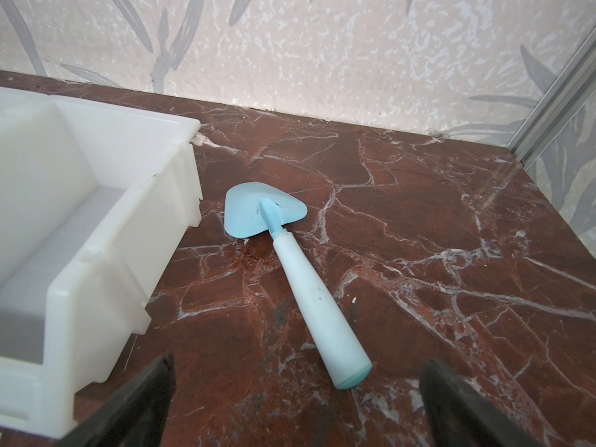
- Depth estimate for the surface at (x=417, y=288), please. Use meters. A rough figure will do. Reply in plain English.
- Relative to the camera, the surface at (x=417, y=288) sits at a depth of 0.21 meters.
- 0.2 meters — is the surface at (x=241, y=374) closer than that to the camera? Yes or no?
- Yes.
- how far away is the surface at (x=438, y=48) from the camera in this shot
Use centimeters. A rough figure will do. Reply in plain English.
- In camera coordinates, the surface at (x=438, y=48) has a depth of 36 centimeters.
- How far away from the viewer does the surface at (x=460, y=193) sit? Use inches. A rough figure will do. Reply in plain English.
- The estimated depth of the surface at (x=460, y=193) from the camera is 12 inches.
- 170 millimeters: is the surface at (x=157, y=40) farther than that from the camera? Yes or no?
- Yes.
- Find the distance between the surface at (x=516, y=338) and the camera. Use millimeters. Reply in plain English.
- From where the picture was taken, the surface at (x=516, y=338) is about 192 millimeters away.
